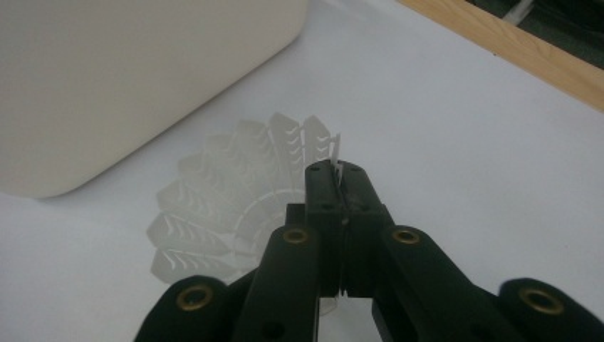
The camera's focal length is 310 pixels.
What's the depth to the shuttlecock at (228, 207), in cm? 16.7 centimeters
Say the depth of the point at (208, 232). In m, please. 0.162 meters
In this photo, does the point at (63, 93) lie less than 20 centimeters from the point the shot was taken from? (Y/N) Y
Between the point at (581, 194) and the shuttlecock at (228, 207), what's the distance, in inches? 9.7 inches
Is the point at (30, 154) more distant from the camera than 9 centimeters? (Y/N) Y
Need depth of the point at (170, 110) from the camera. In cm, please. 19.3 centimeters
